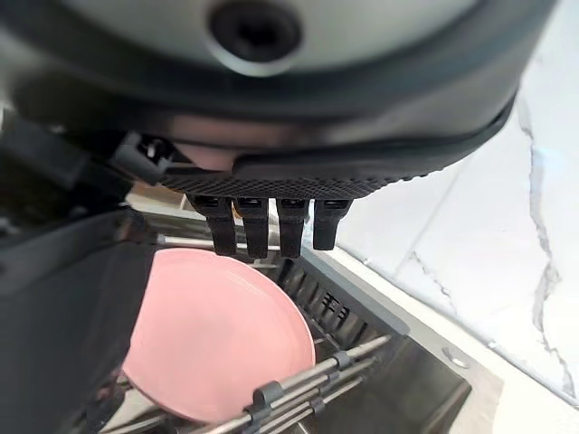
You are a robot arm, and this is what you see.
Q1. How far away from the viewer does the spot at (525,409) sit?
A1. Approx. 30.5 centimeters.

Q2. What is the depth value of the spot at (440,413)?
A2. Approx. 25.1 centimeters.

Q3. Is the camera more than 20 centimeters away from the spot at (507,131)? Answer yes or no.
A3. Yes.

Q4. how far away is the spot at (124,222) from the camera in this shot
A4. Approx. 6.6 centimeters.

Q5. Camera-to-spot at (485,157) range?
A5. Approx. 38.2 centimeters.

